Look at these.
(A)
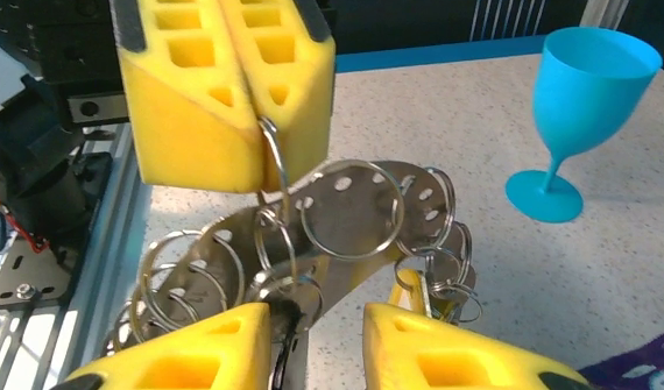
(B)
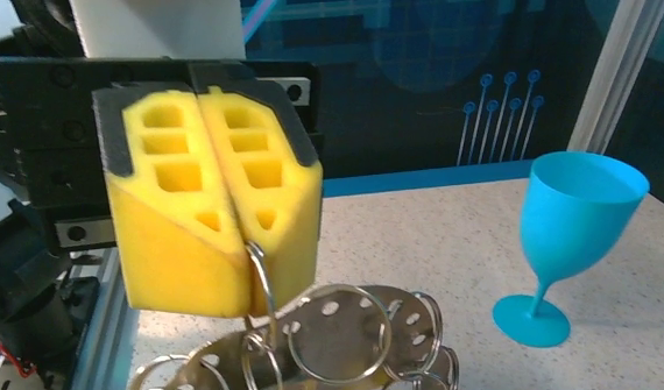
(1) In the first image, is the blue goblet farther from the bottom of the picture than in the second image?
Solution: yes
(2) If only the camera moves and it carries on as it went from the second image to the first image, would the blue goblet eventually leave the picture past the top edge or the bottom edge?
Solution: the top edge
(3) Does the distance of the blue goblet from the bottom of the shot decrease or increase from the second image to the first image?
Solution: increase
